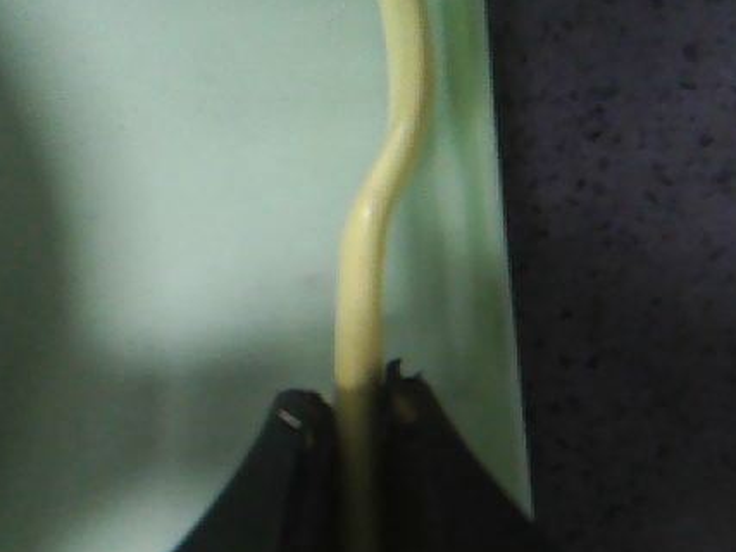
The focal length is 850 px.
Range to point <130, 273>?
About 145 millimeters.

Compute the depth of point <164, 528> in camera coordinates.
The camera is 147 millimeters from point <164, 528>.

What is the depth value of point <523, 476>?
Roughly 142 millimeters.

